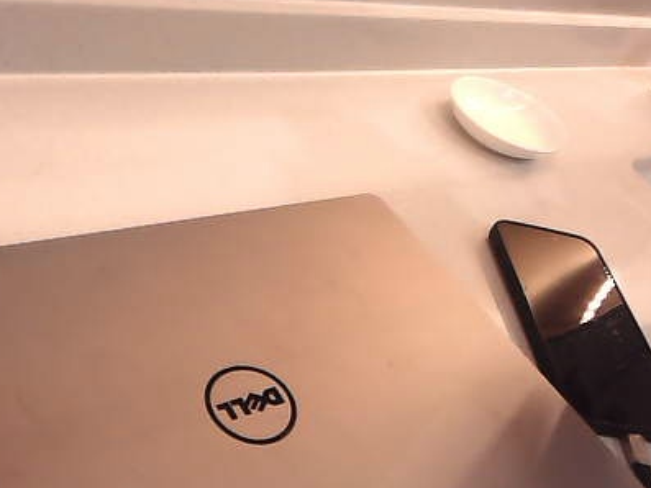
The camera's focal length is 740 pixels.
1. Say whether the laptop at x=232, y=393 is located less than 61 centimeters from the camera that shot this. Yes or no?
Yes
2. Report the depth value at the white dish at x=504, y=115.
65 centimeters, roughly.
3. From where the camera is, is the phone at x=589, y=329 the more distant one compared to the surface at x=377, y=341? Yes or no?
Yes
